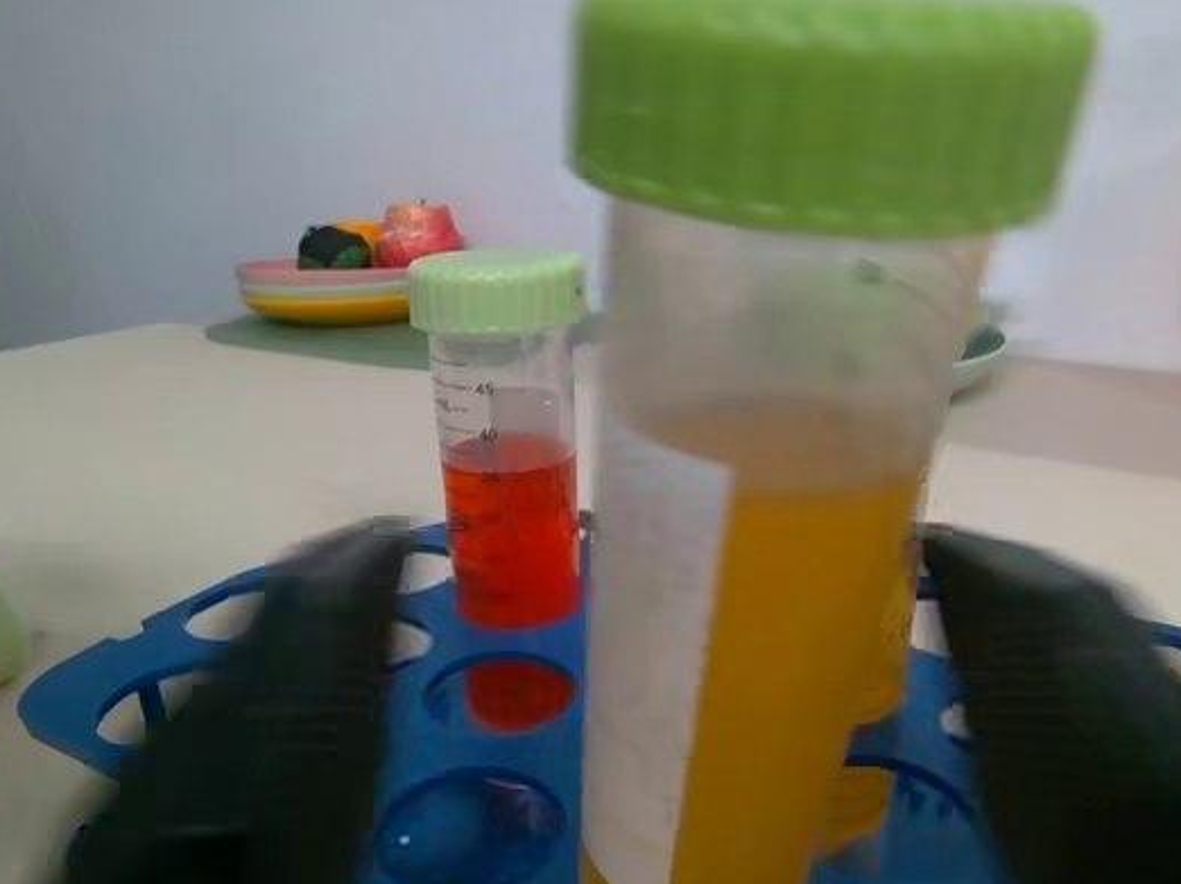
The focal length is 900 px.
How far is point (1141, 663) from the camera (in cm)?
7.1
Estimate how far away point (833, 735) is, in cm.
8.8
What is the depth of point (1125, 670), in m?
0.07
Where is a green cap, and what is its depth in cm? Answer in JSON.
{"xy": [799, 107], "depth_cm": 4.9}
